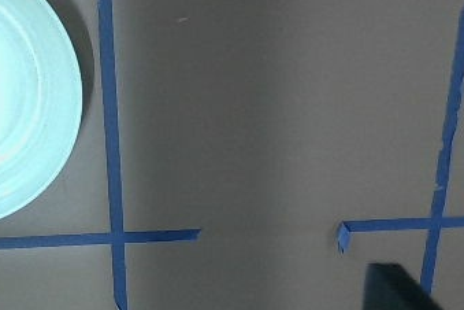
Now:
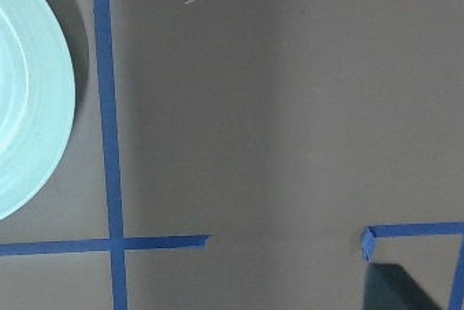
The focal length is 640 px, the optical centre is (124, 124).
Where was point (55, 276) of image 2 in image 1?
[61, 267]
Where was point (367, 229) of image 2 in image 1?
[342, 224]
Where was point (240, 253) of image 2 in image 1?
[228, 246]
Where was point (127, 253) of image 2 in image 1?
[127, 246]
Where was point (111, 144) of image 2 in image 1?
[113, 146]
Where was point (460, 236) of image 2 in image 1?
[426, 231]
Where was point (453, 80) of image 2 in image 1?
[414, 89]
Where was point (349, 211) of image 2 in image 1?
[326, 208]
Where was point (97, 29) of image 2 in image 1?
[102, 43]
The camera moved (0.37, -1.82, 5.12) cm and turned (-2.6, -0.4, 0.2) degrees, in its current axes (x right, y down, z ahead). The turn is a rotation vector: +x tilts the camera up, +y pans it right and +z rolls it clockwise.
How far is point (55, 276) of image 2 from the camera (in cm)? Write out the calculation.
Same point in image 1: (61, 267)
Lens distortion: small
Corrected for the turn = (61, 267) rotated by (2.6, 0.4, -0.2) degrees = (67, 237)
Shift in y = 237 - 276 = -39 px
Pixels from centre = 237 - 124 = 113 px
Depth = (focal length * move down - pixels from centre * move ahead) / shift = (640 * (-1.82) - 113 * 5.12) / (-39) = (-1164.8 - 578.56) / (-39) = -1743.36 / (-39) = 44.7 cm
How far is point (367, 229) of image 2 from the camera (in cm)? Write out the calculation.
Same point in image 1: (342, 224)
Lens distortion: small
Corrected for the turn = (342, 224) rotated by (2.6, 0.4, -0.2) degrees = (346, 194)
Shift in y = 194 - 229 = -35 px
Pixels from centre = 194 - 124 = 70 px
Depth = (focal length * move down - pixels from centre * move ahead) / shift = (640 * (-1.82) - 70 * 5.12) / (-35) = (-1164.8 - 358.4) / (-35) = -1523.2 / (-35) = 43.5 cm
